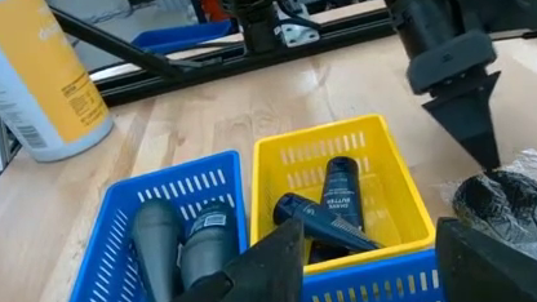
To line the gripper up with the yellow tray @ (293, 154) along the image's horizontal axis, should it move left or right? Answer: Left.
Does a forward translation of 100 millimeters carry the gripper's fingertips past the point level with the yellow tray @ (293, 154)? (Y/N) Answer: N.
